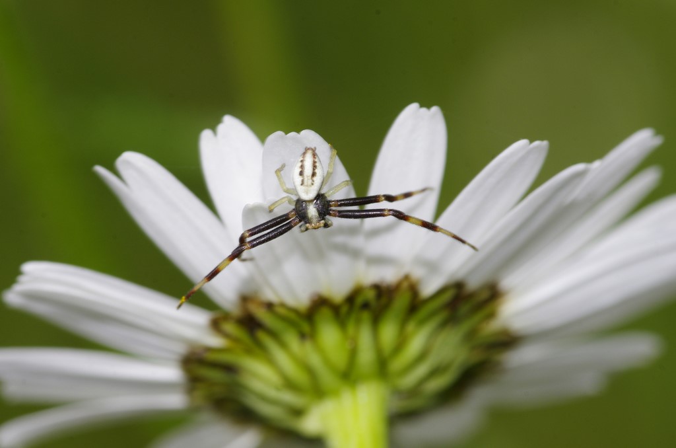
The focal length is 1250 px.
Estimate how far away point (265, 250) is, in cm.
6.2
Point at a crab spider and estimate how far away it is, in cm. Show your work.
Location: (314, 210)
Edge pixels: (180, 299), (426, 189)
Apparent size = √((426 − 180)² + (299 − 189)²) = 269 px
Actual size ≈ 1.3 cm
Depth = focal length × actual size ÷ apparent size = 1250 × 1.3 ÷ 269 = 6.0 cm
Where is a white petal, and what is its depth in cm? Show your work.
Location: (109, 302)
Edge pixels: (20, 278), (216, 339)
Apparent size = √((216 − 20)² + (339 − 278)²) = 205 px
Actual size ≈ 1.0 cm
Depth = focal length × actual size ÷ apparent size = 1250 × 1.0 ÷ 205 = 6.1 cm
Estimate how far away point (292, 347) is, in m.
0.065
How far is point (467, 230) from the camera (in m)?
0.060
